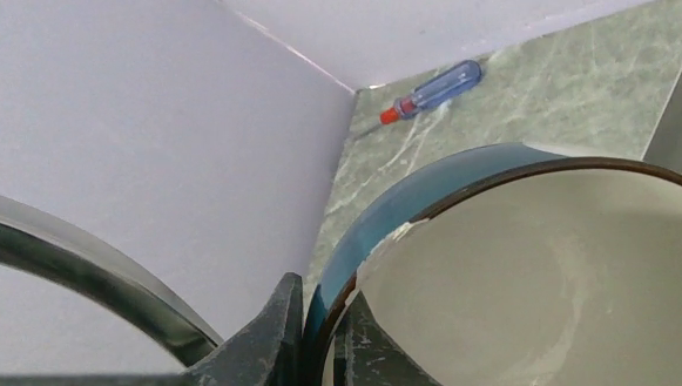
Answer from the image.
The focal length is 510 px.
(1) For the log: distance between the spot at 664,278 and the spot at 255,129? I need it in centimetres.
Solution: 43 centimetres
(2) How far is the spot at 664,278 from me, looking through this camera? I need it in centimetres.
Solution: 13 centimetres
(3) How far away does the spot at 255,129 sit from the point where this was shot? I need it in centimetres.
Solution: 51 centimetres
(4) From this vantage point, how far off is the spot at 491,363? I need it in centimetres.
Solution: 16 centimetres
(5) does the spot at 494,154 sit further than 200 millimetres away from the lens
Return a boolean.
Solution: false
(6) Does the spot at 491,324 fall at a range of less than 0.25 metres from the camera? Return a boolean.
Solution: true
